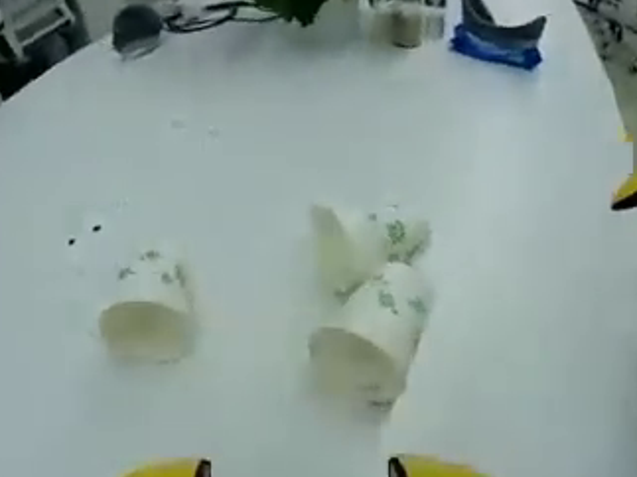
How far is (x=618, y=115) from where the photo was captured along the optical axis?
58.1cm

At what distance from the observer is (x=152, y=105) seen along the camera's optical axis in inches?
23.61

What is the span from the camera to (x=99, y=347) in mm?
320

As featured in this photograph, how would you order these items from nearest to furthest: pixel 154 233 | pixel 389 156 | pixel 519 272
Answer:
pixel 519 272 → pixel 154 233 → pixel 389 156

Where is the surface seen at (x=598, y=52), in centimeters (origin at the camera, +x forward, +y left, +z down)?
(296.9, -261.7, -177.4)

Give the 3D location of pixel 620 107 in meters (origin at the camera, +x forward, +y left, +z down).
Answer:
(2.308, -2.158, -0.971)

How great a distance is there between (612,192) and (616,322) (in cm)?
20.9

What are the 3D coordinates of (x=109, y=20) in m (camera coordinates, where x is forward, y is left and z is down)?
(2.595, 1.559, -1.701)

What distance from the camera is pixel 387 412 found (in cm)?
28.3

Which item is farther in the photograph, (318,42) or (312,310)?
(318,42)

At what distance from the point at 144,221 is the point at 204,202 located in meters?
0.068

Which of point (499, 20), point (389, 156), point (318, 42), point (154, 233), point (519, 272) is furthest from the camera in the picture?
point (499, 20)

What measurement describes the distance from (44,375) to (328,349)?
0.254 meters

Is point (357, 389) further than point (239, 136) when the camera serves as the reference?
No

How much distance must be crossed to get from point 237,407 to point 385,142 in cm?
35.3

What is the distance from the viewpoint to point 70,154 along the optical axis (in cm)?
52.5

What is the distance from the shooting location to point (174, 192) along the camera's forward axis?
45.1cm

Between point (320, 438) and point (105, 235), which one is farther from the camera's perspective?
point (105, 235)

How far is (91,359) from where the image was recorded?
0.312 m

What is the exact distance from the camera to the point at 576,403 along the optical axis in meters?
0.276

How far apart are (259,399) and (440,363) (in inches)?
5.64

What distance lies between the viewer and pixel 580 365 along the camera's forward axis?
0.974ft

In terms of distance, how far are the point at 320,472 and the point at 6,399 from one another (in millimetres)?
285
